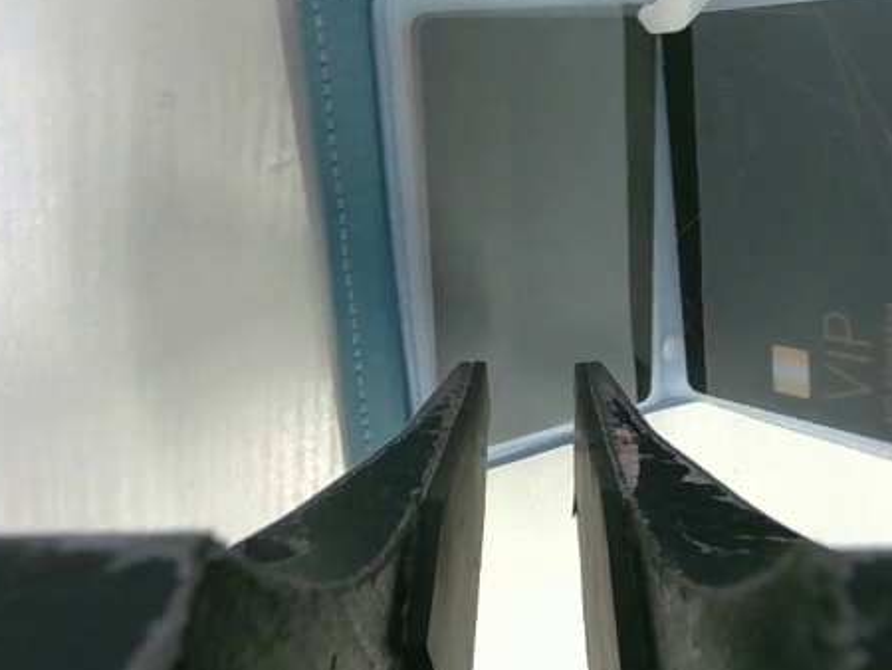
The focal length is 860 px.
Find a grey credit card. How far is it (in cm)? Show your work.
Pixel: (791, 78)
Edge pixels: (790, 6), (790, 415)
Span in the image = 415 - 6 = 409 px
Actual span ≈ 8.6 cm
Distance = focal length × actual span / span in the image = 860 × 8.6 / 409 = 18.1 cm
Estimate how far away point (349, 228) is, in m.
0.16
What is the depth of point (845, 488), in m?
0.26
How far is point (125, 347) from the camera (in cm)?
15.0
